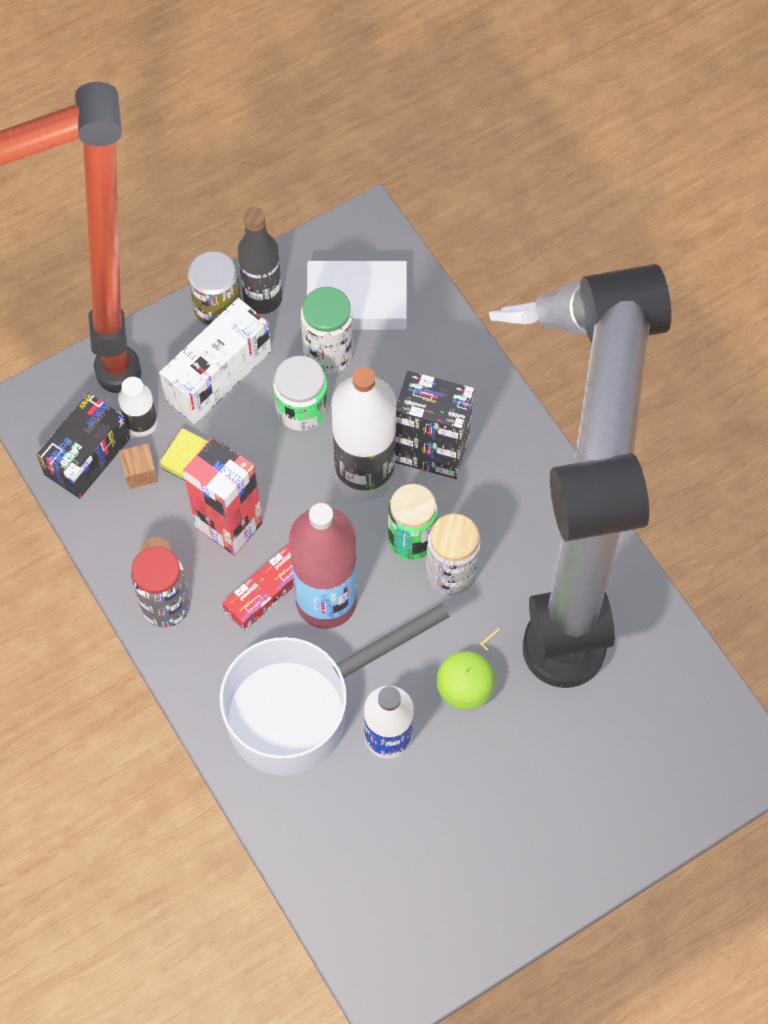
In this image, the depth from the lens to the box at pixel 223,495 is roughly 8.3 feet.
